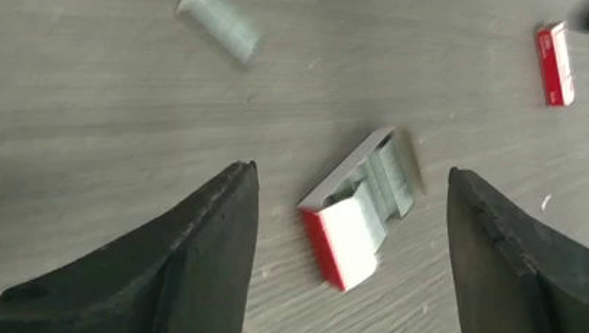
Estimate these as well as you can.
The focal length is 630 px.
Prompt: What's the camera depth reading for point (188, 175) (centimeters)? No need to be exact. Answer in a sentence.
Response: From the viewpoint of this photo, point (188, 175) is 20 centimetres away.

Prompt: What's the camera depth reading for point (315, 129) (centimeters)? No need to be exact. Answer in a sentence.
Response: From the viewpoint of this photo, point (315, 129) is 25 centimetres away.

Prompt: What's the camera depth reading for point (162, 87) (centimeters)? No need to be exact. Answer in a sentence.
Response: From the viewpoint of this photo, point (162, 87) is 19 centimetres away.

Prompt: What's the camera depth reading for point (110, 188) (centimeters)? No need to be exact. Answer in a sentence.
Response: From the viewpoint of this photo, point (110, 188) is 18 centimetres away.

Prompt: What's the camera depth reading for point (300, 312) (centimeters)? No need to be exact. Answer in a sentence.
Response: From the viewpoint of this photo, point (300, 312) is 24 centimetres away.

